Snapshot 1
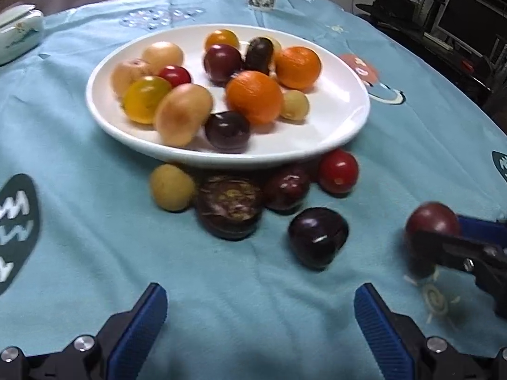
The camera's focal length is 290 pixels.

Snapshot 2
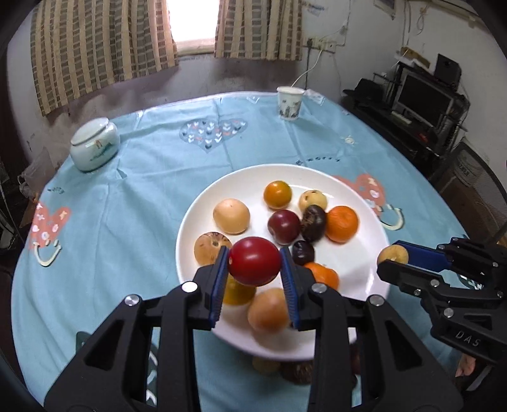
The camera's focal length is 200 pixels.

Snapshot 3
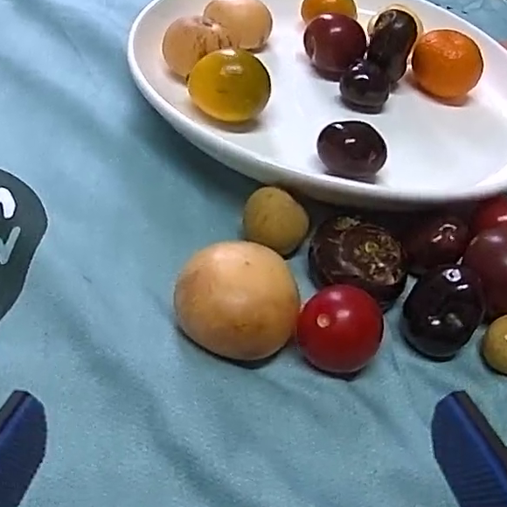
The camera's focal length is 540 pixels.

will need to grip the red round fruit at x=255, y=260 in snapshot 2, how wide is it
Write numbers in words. three centimetres
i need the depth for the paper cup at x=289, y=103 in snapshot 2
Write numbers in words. forty-five centimetres
